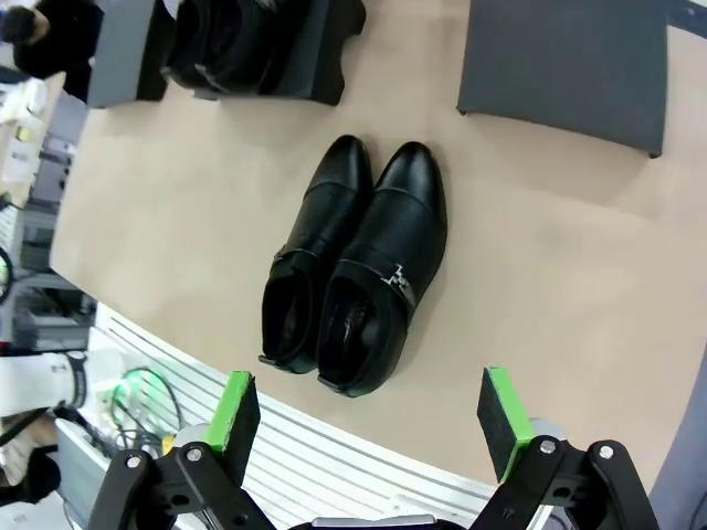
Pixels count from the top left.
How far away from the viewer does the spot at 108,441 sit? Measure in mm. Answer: 787 mm
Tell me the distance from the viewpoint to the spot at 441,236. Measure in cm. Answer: 40.8 cm
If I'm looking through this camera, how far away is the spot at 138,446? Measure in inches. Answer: 28.7 in
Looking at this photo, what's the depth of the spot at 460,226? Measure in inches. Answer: 16.4 in
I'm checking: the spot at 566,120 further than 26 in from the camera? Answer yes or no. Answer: No
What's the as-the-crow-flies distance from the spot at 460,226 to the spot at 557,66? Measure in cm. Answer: 19.7 cm
